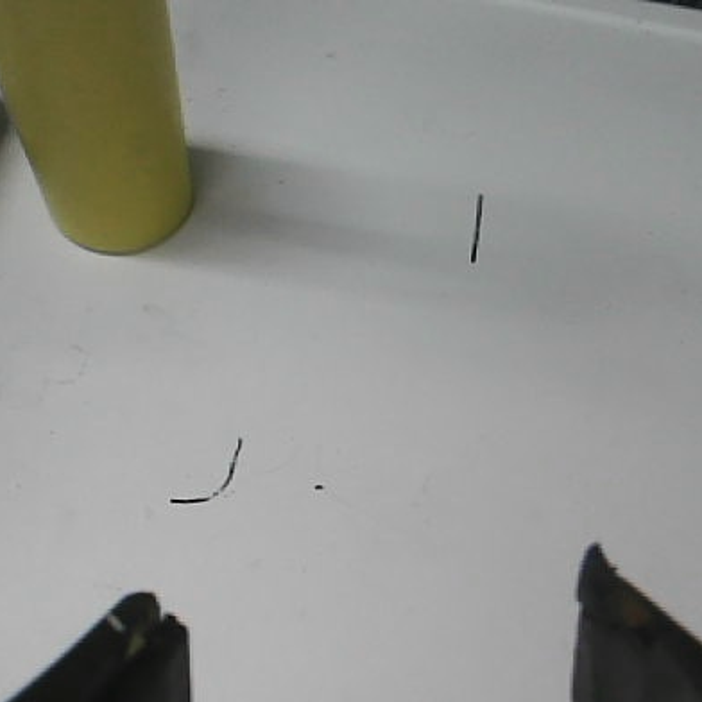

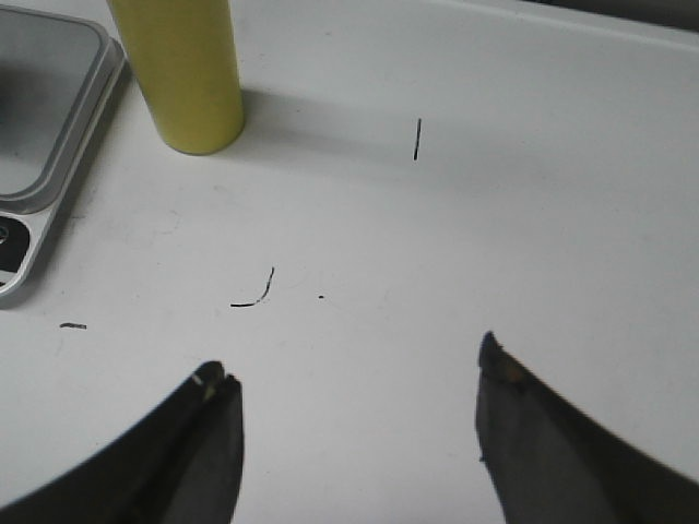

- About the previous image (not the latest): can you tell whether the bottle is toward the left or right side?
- Left
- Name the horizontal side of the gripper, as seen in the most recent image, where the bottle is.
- Left
